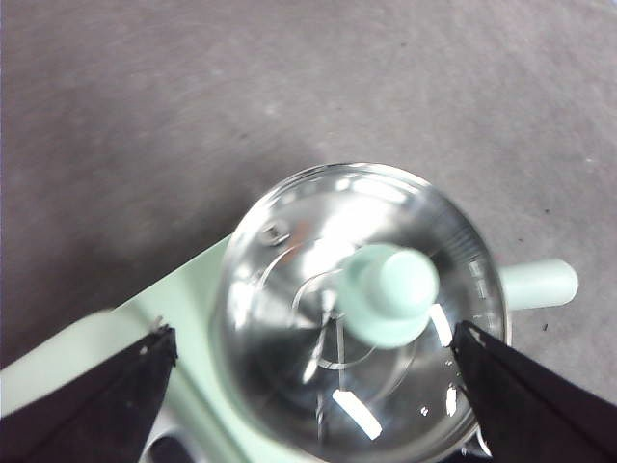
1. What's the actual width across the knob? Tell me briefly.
Looks like 4.5 cm.
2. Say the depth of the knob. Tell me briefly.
18.7 cm.
